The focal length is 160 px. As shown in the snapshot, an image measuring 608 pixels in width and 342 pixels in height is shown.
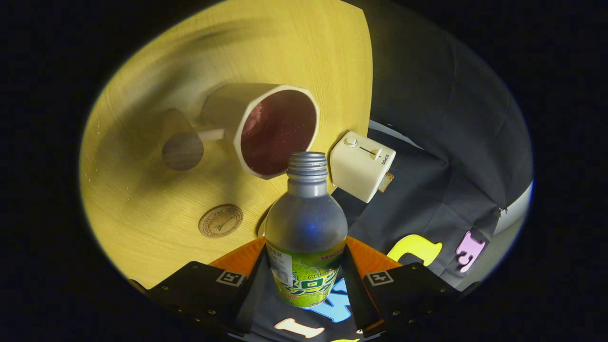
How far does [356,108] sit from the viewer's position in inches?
17.58

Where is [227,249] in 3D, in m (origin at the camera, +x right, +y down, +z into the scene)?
(-0.185, 0.190, 0.288)

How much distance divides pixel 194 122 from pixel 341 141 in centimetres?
36.7

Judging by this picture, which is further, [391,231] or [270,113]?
[391,231]

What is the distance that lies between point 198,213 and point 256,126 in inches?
6.87

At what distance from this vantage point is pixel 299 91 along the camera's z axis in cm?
10.4

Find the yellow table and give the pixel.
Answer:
(142, 199)

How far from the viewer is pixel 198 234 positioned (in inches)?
8.07

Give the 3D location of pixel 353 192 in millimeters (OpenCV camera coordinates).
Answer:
(142, 54, 469)

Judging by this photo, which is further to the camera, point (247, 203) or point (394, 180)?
point (394, 180)

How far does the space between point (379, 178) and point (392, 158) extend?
77 millimetres

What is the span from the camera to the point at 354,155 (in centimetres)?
38.7

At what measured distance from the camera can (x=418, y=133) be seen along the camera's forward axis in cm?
68.5

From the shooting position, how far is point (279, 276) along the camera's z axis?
0.105 metres

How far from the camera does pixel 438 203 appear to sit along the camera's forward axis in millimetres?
580

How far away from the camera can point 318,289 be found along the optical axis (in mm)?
104

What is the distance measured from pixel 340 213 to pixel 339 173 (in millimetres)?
351

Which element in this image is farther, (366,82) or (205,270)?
(366,82)
